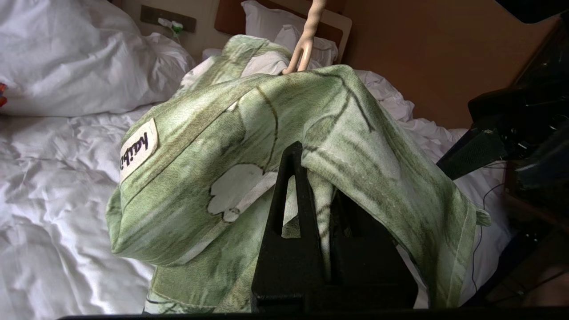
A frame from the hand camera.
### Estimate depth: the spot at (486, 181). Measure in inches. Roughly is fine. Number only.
50

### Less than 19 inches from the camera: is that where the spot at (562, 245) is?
No.

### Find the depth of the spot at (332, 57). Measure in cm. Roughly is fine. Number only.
231

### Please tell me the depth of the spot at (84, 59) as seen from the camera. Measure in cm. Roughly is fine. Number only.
73

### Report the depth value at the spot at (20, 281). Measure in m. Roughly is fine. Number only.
0.39

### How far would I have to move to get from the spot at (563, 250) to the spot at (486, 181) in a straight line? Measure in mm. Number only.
382

